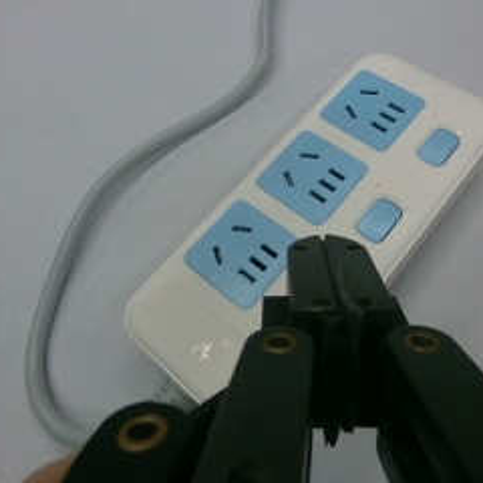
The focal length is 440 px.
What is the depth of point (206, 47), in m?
0.26
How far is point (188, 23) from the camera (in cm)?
26.5
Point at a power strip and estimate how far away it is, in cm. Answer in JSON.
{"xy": [465, 111], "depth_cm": 18.3}
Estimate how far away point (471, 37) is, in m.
0.24
